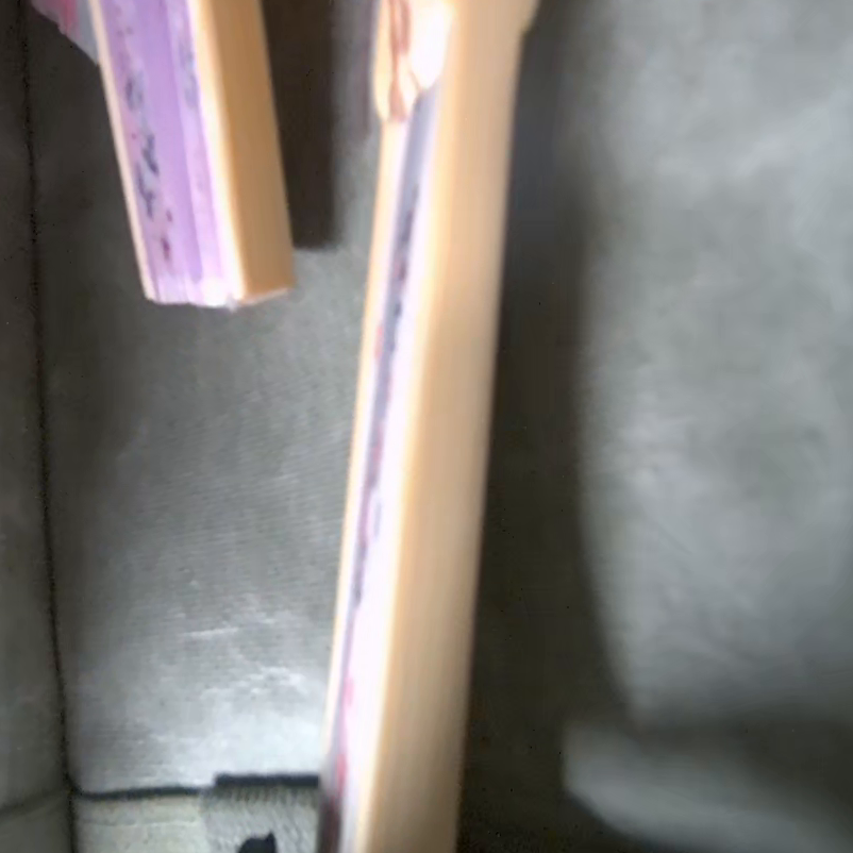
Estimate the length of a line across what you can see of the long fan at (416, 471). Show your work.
True size ≈ 1.4 cm
Edges: (350, 466), (485, 477)
Size in the image = √((485 − 350)² + (477 − 466)²) = 135 px
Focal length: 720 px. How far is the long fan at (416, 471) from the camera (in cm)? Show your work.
Depth = focal length × true size ÷ size in the image = 720 × 1.4 ÷ 135 = 7.5 cm
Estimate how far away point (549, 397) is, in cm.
7.8
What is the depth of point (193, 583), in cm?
12.5
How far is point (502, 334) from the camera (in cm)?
8.2
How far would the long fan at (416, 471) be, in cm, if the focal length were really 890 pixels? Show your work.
Depth = focal length × true size ÷ size in the image = 890 × 1.4 ÷ 135 = 9.2 cm
